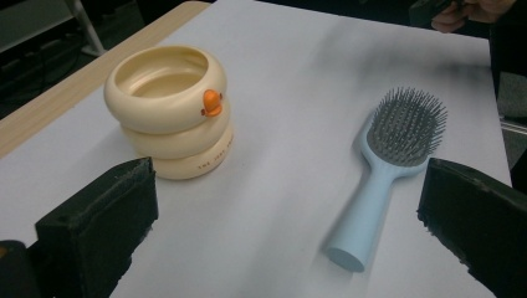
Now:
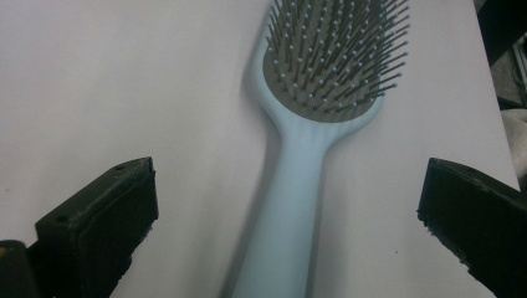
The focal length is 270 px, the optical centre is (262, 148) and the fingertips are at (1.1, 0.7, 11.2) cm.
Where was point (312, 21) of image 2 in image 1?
[394, 119]
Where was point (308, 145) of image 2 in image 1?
[384, 175]
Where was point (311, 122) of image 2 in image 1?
[388, 163]
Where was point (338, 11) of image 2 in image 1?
[407, 118]
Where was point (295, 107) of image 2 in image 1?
[380, 155]
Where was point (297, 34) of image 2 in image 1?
[386, 123]
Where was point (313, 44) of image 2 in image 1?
[394, 128]
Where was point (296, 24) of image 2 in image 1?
[386, 119]
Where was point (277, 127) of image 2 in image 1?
[370, 163]
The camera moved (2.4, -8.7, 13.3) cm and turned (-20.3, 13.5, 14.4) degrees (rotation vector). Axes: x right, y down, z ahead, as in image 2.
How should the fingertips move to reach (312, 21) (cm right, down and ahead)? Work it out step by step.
Match in image 1: (394, 119)
Lens distortion: small
With the camera's turn undone = (394, 119) rotated by (20.3, -13.5, -14.4) degrees = (310, -6)
Parallax in y = -6 − 21 = -27 px
Pixels from centre = -6 − 148 = -154 px
Depth = (focal length × move down − pixels from centre × move ahead) / parallax = (270 × (-8.7) − (-154) × 13.3) / (-27) = (-2349 − (-2048.2)) / (-27) = -300.8 / (-27) = 11.1 cm
Right of the camera = (x − centre x) × depth / focal length = (312 − 262) × 11.1 / 270 = 2.1 cm
Down from the camera = (y − centre y) × depth / focal length = (21 − 148) × 11.1 / 270 = -5.2 cm
From the fingertips = (right, down, depth) − fingertips = (2.1, -5.2, 11.1) − (1.1, 0.7, 11.2) = (1.0, -5.9, -0.1) cm
Between the fingers? no
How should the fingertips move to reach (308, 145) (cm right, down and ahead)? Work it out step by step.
Match in image 1: (384, 175)
Lens distortion: small
With the camera's turn undone = (384, 175) rotated by (20.3, -13.5, -14.4) degrees = (308, 57)
Parallax in y = 57 − 145 = -88 px
Pixels from centre = 57 − 148 = -91 px
Depth = (focal length × move down − pixels from centre × move ahead) / parallax = (270 × (-8.7) − (-91) × 13.3) / (-88) = (-2349 − (-1210.3)) / (-88) = -1138.7 / (-88) = 12.9 cm
Right of the camera = (x − centre x) × depth / focal length = (308 − 262) × 12.9 / 270 = 2.2 cm
Down from the camera = (y − centre y) × depth / focal length = (145 − 148) × 12.9 / 270 = -0.1 cm
From the fingertips = (right, down, depth) − fingertips = (2.2, -0.1, 12.9) − (1.1, 0.7, 11.2) = (1.1, -0.8, 1.7) cm
Between the fingers? no
